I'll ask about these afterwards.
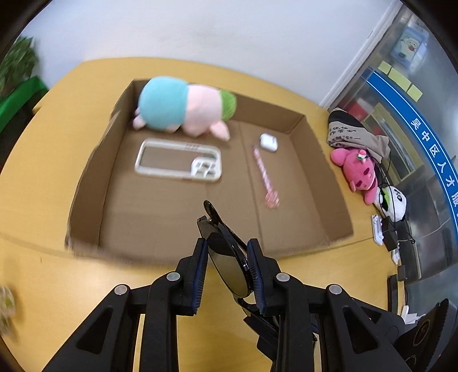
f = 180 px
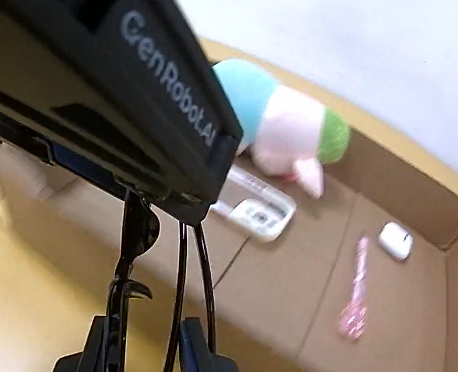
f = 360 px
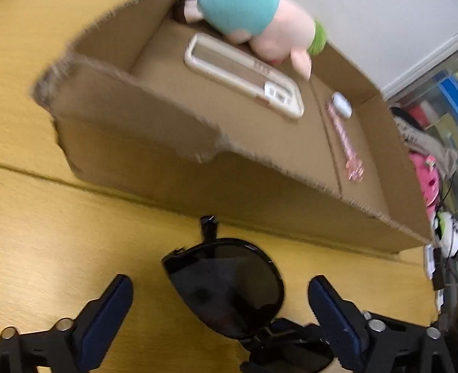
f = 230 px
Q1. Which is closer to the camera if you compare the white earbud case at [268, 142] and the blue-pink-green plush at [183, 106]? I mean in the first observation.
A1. blue-pink-green plush

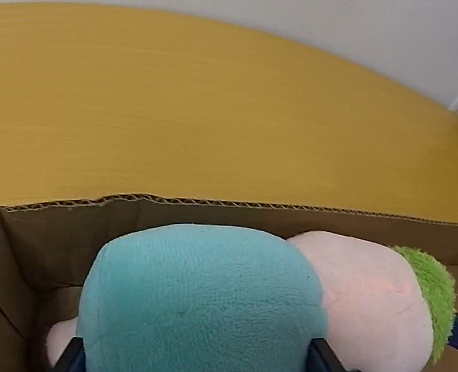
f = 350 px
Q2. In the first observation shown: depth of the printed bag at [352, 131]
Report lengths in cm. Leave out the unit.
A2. 52.2

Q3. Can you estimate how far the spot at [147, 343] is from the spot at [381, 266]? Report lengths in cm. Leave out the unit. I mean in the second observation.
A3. 28.0

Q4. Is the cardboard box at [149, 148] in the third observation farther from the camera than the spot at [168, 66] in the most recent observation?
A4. no

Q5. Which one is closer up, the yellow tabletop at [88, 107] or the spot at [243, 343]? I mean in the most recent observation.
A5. spot at [243, 343]

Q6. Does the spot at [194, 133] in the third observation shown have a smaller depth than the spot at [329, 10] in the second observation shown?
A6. yes

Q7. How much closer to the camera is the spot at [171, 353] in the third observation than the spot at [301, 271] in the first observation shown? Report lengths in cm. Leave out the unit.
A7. 18.1

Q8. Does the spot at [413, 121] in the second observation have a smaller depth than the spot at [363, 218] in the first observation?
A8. no

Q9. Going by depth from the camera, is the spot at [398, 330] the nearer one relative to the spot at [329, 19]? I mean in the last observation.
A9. yes

